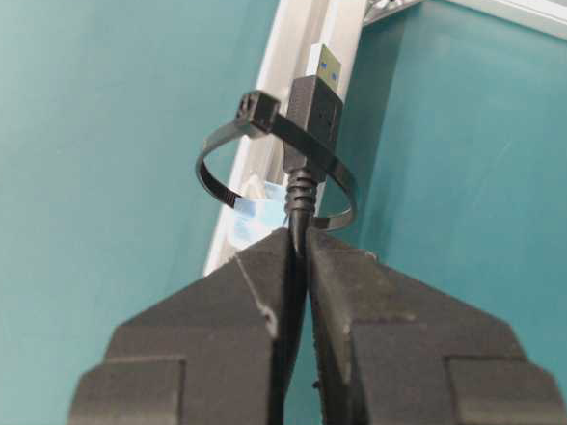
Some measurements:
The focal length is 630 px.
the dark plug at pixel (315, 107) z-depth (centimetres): 16.3
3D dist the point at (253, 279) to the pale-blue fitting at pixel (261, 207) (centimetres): 8.0
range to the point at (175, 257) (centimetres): 21.4
